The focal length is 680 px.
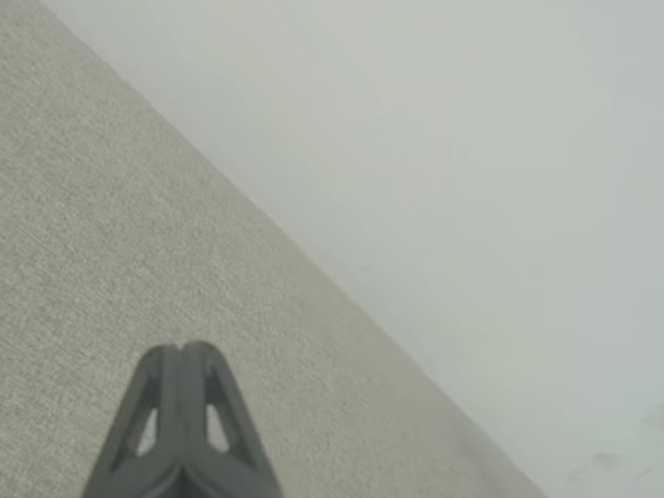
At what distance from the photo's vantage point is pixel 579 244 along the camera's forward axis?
0.742 m

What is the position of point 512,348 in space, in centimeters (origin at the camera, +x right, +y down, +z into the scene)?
(20.4, 11.5, 81.4)

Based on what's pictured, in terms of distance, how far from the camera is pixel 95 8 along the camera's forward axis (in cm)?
58.7

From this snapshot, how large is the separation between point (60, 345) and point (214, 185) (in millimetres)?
216

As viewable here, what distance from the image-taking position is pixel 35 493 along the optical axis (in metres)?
0.193

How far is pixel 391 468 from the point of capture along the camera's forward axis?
0.395 metres

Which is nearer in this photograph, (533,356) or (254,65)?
(254,65)

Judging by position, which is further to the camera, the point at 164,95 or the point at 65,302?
the point at 164,95

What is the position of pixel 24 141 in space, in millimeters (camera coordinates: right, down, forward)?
(-137, -49, 290)

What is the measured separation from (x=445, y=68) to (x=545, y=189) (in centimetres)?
16.4

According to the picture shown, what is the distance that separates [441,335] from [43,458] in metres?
0.637

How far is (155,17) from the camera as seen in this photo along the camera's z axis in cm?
59.4

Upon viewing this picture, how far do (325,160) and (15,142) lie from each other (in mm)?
414

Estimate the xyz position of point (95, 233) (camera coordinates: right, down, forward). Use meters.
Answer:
(-0.105, -0.008, 0.293)

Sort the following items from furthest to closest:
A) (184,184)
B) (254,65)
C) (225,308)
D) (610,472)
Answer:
(610,472) → (254,65) → (184,184) → (225,308)

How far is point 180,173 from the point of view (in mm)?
403

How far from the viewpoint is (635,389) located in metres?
0.856

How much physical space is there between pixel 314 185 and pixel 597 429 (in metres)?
0.497

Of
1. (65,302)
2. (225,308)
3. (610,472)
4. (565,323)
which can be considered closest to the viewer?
(65,302)

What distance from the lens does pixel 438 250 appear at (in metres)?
0.738

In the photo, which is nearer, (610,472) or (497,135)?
(497,135)

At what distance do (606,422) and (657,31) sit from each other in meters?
0.477

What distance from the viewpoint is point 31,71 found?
335 millimetres
